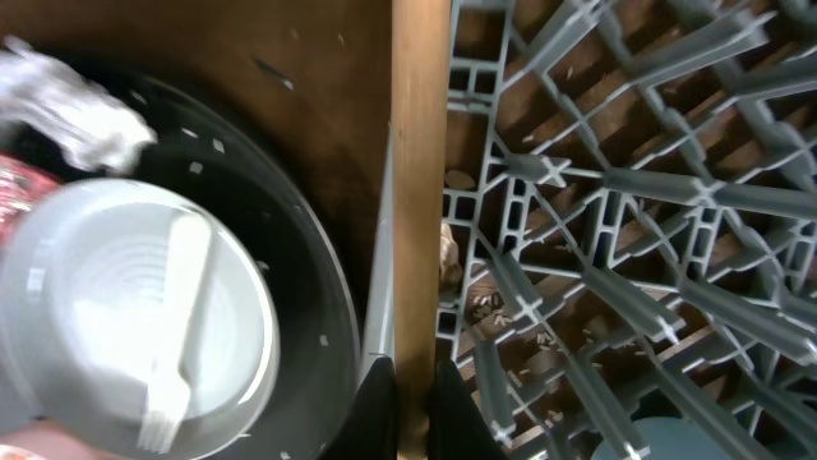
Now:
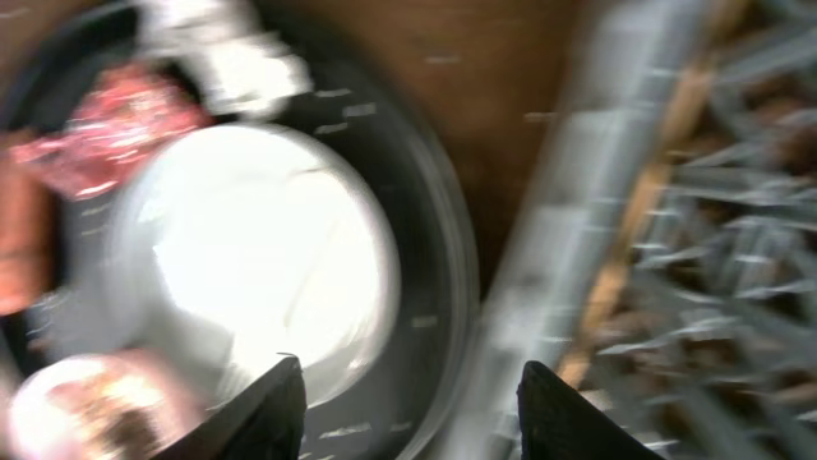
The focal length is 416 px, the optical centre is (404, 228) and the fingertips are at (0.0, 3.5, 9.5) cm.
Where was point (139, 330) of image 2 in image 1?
[44, 401]
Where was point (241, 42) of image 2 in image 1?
[85, 95]
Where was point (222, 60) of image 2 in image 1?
[70, 116]
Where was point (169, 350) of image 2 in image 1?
[81, 414]
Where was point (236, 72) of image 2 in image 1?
[88, 125]
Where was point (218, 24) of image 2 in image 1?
[57, 81]
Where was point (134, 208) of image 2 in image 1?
[4, 284]
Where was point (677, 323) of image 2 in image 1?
[559, 301]
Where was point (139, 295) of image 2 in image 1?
[30, 371]
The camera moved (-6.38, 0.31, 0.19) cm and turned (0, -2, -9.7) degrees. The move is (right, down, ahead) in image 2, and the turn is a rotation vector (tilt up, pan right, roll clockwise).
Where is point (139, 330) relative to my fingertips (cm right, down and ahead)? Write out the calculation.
Match in image 1: (44, 401)
Lens distortion: small
Without the rotation = (44, 401) rotated by (0, 2, 9.7) degrees = (46, 336)
Disparity in x = 46 - 139 = -93 px
Pixels from centre = 46 - 404 = -358 px
Depth = (focal length * move right - pixels from centre * move ahead) / disparity = (416 * (-6.38) - (-358) * 0.19) / (-93) = (-2654.08 - (-68.02)) / (-93) = -2586.06 / (-93) = 27.8 cm
Right of the camera ~ -18.0 cm
Down from the camera ~ 6.8 cm
From the fingertips = (right, down, depth) - fingertips = (-18.0, 6.8, 27.8) - (0.0, 3.5, 9.5) = (-18.0, 3.3, 18.3) cm
Between the fingers? no
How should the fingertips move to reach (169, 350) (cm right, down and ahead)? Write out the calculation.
Match in image 1: (81, 414)
Lens distortion: small
Without the rotation = (81, 414) rotated by (0, 2, 9.7) degrees = (78, 355)
Disparity in x = 78 - 169 = -91 px
Pixels from centre = 78 - 404 = -326 px
Depth = (focal length * move right - pixels from centre * move ahead) / disparity = (416 * (-6.38) - (-326) * 0.19) / (-91) = (-2654.08 - (-61.94)) / (-91) = -2592.14 / (-91) = 28.5 cm
Right of the camera ~ -16.3 cm
Down from the camera ~ 8.4 cm
From the fingertips = (right, down, depth) - fingertips = (-16.3, 8.4, 28.5) - (0.0, 3.5, 9.5) = (-16.3, 4.9, 19.0) cm
Between the fingers? no
